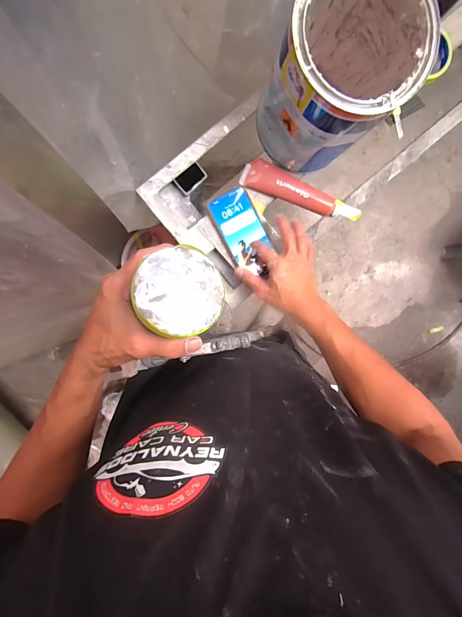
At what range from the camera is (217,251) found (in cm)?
54.6

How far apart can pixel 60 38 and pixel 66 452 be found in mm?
359

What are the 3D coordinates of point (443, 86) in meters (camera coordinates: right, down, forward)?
(1.013, -1.056, 1.430)

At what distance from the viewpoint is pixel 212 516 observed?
16.3 cm

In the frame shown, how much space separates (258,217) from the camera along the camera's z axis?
1.742 ft

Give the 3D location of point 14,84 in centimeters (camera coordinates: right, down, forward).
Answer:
(-13.5, -14.0, 18.8)

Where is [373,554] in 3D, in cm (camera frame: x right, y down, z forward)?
(7.4, 12.7, 15.5)

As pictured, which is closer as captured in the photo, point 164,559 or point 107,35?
point 164,559

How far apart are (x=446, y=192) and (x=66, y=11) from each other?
1.669 meters

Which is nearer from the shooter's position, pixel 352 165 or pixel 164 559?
pixel 164 559

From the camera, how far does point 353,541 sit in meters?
0.160

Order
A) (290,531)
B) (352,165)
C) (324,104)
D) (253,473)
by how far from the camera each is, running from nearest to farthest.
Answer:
(290,531) → (253,473) → (324,104) → (352,165)

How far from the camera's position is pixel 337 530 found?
0.546ft

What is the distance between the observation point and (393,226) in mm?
1402

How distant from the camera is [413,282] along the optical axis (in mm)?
1421

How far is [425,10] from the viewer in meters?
0.327

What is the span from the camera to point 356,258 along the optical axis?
4.510 feet

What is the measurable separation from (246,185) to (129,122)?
0.660 feet

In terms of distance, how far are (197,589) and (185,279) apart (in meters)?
0.197

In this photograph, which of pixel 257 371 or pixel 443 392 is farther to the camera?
pixel 443 392

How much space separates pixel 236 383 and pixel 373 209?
1377mm

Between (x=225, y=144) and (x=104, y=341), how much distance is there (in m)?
0.728

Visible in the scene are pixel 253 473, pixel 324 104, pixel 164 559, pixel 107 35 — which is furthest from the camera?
pixel 324 104
